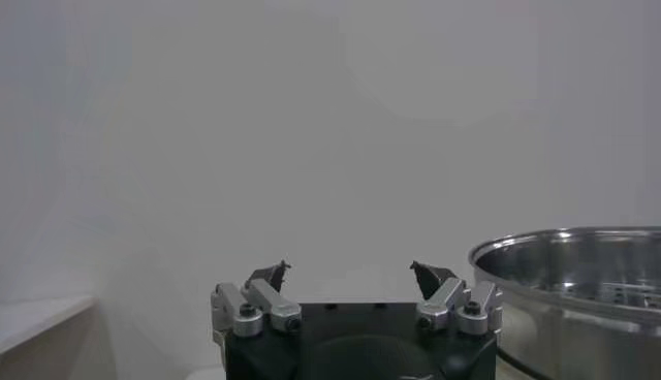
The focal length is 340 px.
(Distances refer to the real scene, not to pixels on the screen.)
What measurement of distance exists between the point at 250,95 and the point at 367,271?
0.380 meters

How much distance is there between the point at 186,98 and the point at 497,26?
1.830ft

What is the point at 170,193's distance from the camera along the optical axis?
603 mm

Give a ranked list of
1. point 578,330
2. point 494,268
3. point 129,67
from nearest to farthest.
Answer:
point 578,330
point 494,268
point 129,67

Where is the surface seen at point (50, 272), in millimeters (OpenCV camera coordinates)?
(-511, 146, 609)

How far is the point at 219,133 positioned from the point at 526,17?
0.574 meters

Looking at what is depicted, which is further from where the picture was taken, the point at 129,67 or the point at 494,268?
the point at 129,67

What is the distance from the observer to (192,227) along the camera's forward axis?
611mm

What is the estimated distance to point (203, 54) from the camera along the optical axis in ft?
1.901

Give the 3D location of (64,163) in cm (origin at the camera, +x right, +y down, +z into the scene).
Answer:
(-46.8, -4.8, 58.8)

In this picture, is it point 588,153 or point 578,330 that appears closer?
point 578,330

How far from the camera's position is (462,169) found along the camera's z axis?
0.622 meters

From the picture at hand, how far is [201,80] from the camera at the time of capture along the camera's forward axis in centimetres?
58.4

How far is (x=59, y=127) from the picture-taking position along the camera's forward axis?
0.581 m

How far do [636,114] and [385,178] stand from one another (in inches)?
18.66

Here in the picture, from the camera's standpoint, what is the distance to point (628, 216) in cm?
64.2

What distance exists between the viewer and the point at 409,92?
602mm

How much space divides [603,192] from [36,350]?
1104mm

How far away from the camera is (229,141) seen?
0.598 m

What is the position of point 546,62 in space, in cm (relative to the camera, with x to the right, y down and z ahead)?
(38.6, -23.1, 60.5)

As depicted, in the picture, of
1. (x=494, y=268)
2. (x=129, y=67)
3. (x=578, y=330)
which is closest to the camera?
(x=578, y=330)

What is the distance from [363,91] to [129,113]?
408mm

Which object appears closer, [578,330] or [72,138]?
[578,330]
